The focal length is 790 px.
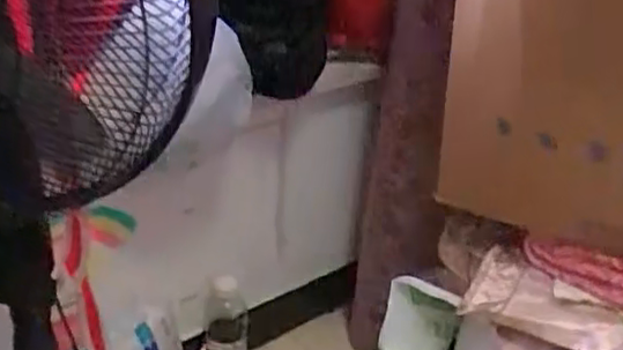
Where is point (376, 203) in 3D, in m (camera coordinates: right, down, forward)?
(0.118, 0.053, 1.428)

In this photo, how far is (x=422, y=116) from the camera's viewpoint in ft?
4.070

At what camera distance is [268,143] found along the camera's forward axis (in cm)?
127.9

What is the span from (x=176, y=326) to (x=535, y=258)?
2.144 ft

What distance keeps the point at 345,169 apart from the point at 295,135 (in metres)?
0.143

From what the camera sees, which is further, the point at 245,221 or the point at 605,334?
the point at 245,221

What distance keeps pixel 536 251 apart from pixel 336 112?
1.241 ft

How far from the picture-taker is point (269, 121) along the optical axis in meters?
1.230

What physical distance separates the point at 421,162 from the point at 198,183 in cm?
37.0

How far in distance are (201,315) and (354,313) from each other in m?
0.339

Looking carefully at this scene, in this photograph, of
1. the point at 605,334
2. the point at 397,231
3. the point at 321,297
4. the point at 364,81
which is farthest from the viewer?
the point at 321,297

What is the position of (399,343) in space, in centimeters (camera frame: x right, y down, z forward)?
(14.2, 27.3, 126.0)

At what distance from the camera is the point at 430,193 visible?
1288mm

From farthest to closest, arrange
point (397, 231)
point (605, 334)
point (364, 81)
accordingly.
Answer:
point (397, 231)
point (364, 81)
point (605, 334)

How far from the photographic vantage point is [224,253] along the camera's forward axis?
1442 millimetres

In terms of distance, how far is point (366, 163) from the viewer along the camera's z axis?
4.526ft

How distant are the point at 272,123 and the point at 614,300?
22.10 inches

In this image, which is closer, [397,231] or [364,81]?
[364,81]

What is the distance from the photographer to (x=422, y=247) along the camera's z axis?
140.0 cm

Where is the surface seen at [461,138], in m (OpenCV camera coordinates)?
(0.221, -0.054, 1.156)

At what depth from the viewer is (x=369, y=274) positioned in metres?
1.529

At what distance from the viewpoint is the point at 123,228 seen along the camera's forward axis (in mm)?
1190

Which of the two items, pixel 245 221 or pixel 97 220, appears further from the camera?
pixel 245 221
